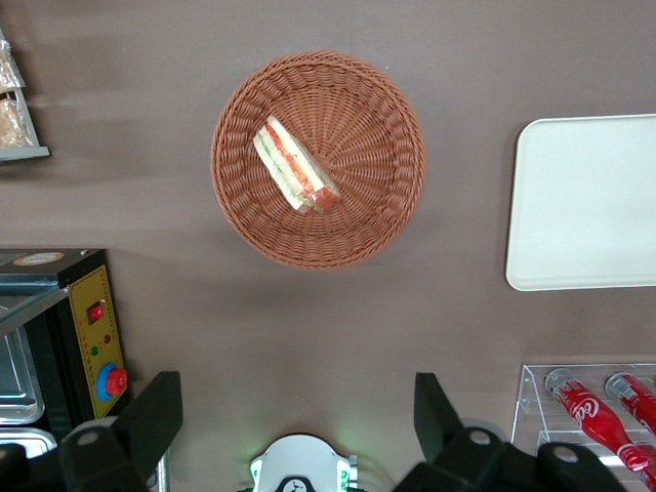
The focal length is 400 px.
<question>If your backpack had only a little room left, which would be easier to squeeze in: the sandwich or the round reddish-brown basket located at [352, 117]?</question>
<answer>the sandwich</answer>
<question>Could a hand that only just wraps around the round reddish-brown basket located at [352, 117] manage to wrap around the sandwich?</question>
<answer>yes</answer>
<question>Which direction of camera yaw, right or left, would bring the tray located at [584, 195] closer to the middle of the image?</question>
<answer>right</answer>
